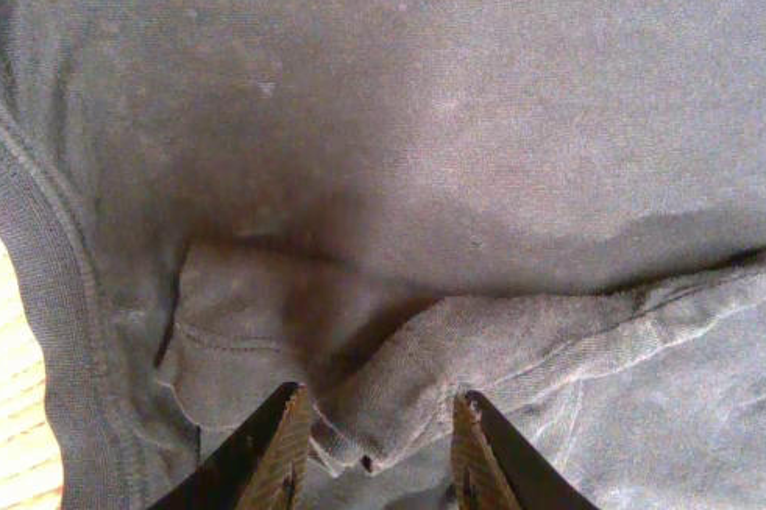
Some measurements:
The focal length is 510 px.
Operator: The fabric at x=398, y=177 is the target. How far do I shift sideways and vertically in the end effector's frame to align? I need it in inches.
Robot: 0.2 to the right, then 0.9 up
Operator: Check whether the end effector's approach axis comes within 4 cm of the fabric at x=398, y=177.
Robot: Yes
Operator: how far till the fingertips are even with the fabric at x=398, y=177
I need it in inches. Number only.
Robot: 2.5
